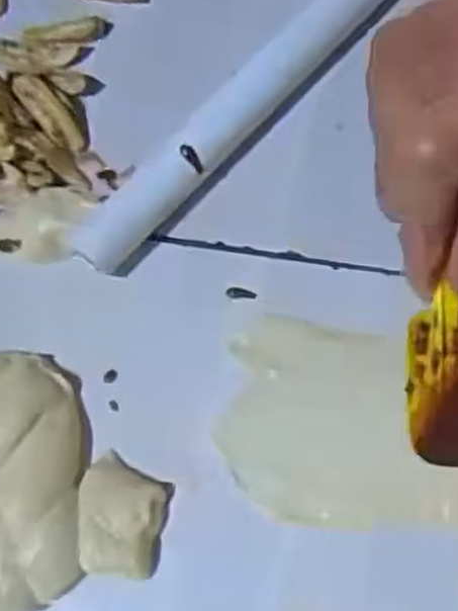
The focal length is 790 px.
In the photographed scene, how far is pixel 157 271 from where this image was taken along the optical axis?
401 mm

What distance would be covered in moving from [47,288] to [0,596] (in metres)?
0.142

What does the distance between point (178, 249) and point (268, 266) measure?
0.149 feet

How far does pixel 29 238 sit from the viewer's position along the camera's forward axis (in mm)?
406

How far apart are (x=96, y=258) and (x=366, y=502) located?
0.175 metres

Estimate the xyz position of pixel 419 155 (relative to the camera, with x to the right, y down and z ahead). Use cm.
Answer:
(7.1, -5.5, 28.9)

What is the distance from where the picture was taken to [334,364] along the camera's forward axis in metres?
0.376

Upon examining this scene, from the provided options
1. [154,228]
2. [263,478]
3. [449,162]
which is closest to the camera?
[449,162]

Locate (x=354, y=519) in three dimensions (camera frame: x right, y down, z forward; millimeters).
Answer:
(57, 97, 352)

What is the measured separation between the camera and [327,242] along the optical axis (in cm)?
55.8

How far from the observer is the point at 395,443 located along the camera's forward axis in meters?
0.360

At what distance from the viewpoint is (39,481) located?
1.188 feet

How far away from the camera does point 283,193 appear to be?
1.805 ft

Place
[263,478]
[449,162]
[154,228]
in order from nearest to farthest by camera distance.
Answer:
[449,162] < [263,478] < [154,228]

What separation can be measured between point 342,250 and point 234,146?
0.177m

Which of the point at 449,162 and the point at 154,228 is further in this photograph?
the point at 154,228

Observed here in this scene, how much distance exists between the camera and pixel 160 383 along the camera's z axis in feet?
1.280

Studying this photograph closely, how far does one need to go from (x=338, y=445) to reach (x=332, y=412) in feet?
0.052

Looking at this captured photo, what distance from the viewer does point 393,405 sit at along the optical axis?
0.367 meters

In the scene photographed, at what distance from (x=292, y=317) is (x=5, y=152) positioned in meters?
0.162

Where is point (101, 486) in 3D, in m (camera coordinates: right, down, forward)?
(-0.055, 0.081, 0.361)

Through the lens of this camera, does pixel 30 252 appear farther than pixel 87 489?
Yes

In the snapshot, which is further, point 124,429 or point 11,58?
point 11,58
